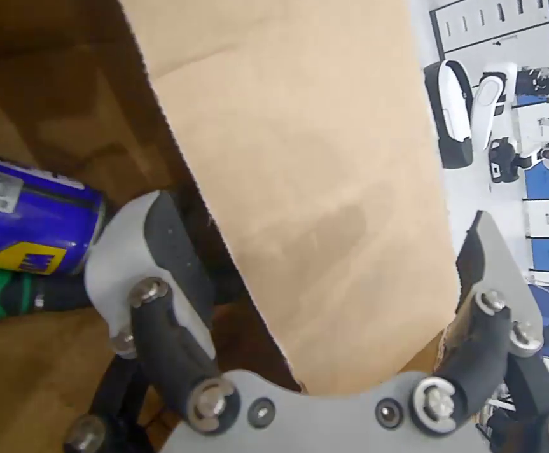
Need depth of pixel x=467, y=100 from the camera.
177.2 cm.
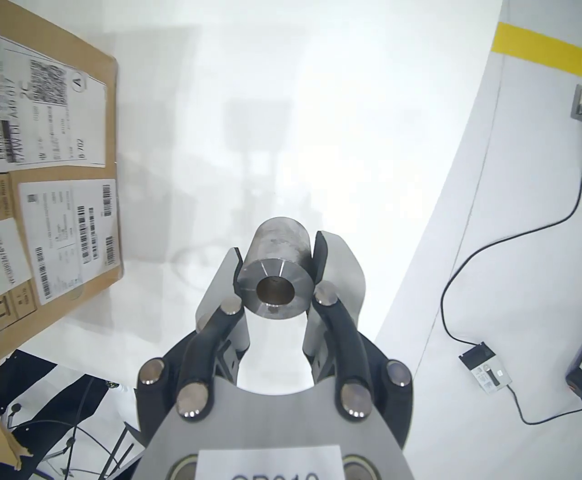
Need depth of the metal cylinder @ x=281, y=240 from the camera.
11.2 cm.
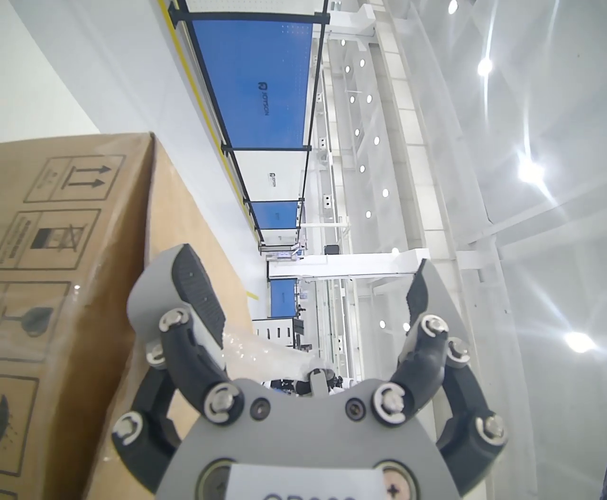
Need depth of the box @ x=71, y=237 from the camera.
9.6 cm.
